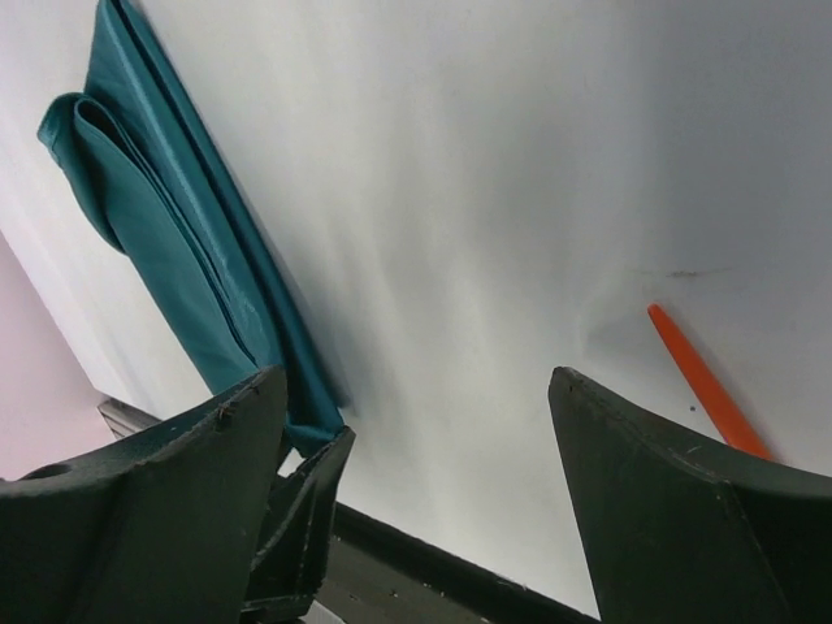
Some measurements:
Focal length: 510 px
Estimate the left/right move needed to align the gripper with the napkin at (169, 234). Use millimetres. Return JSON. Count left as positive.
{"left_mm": 155}
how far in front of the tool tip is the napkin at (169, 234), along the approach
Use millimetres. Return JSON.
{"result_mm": 156}
